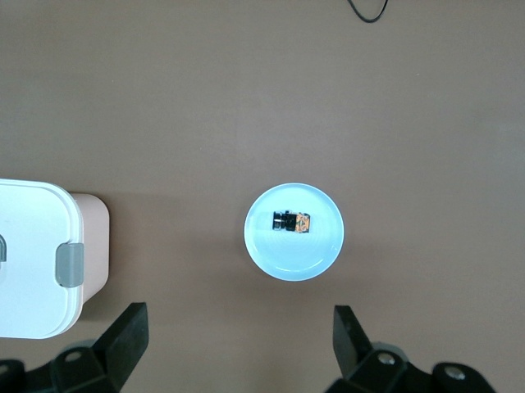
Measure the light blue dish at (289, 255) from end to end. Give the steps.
Real size ≈ 18.5 cm
Edge pixels: (244, 232), (343, 232)
Size in pixels = 343 − 244 = 99 px
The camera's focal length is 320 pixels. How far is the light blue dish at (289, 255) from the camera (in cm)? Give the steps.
Distance from the camera = focal length × real size / size in pixels = 320 × 18.5 / 99 = 59.8 cm
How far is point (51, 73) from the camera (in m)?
0.605
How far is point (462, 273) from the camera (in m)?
0.606
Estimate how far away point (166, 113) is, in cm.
60.3
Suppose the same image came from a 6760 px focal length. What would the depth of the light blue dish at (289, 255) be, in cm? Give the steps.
Distance from the camera = focal length × real size / size in pixels = 6760 × 18.5 / 99 = 1263.2 cm
